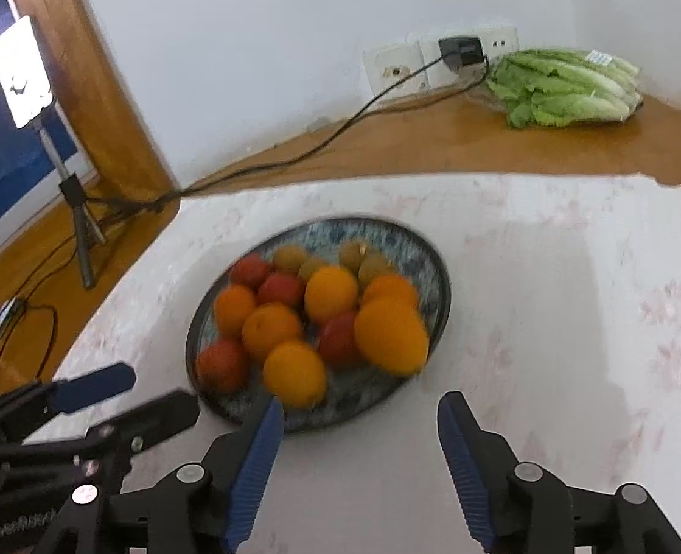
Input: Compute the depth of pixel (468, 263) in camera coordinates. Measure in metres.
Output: ~0.241 metres
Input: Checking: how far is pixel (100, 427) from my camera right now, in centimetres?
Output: ~11.3 centimetres
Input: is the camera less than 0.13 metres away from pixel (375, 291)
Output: no
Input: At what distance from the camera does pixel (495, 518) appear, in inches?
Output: ~2.3 inches
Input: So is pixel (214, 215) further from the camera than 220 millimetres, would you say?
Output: yes
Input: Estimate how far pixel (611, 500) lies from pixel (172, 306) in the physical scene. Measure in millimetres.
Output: ~327 millimetres
